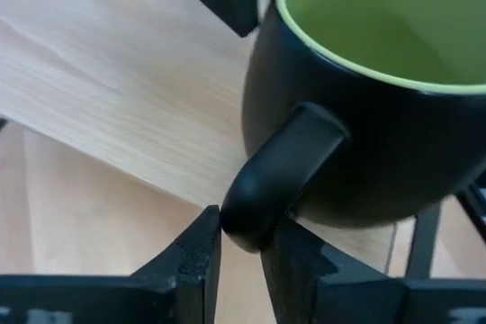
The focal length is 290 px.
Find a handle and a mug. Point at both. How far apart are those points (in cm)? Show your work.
Handle: at (275, 175), depth: about 8.8 cm
Mug: at (369, 98), depth: about 8.5 cm
Difference across the image: about 3.5 cm
Depth difference = 8.8 - 8.5 = 0.3 cm
Distance = sqrt(difference across the image^2 + depth difference^2) = sqrt(3.5^2 + 0.3^2) = 3.5 cm
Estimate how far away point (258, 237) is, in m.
0.089
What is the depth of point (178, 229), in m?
0.314
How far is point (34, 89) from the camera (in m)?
0.211
